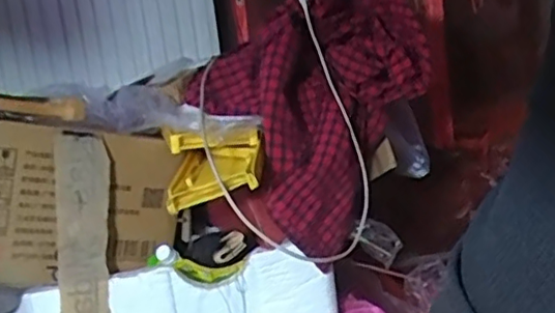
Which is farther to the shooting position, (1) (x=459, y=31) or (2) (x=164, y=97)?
(1) (x=459, y=31)

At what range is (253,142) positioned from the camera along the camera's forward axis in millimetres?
756

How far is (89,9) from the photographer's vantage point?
1.586 m

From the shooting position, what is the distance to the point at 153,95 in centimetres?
84.3

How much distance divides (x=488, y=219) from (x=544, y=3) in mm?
2365

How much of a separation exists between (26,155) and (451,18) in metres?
1.056

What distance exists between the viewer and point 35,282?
790 mm

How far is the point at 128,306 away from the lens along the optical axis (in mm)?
807

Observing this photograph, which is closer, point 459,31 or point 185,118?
point 185,118

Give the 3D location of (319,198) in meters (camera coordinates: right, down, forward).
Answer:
(0.051, 0.051, 0.764)

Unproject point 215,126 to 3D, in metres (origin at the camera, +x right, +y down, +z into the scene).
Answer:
(-0.071, -0.034, 0.733)

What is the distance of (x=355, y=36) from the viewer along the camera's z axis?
0.861 metres

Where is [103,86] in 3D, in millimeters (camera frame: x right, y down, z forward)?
(-363, -145, 1324)

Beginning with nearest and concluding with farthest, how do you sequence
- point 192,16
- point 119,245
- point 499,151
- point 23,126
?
point 23,126 → point 119,245 → point 192,16 → point 499,151

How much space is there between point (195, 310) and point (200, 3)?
32.02 inches

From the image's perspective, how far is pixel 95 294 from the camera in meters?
0.787

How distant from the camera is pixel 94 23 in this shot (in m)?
1.560

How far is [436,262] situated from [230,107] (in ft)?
2.001

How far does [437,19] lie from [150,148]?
87.6 centimetres

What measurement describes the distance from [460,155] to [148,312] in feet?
3.337

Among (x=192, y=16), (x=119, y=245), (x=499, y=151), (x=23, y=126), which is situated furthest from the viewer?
(x=499, y=151)

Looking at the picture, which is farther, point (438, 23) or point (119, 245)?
point (438, 23)

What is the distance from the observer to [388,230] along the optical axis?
0.828 metres
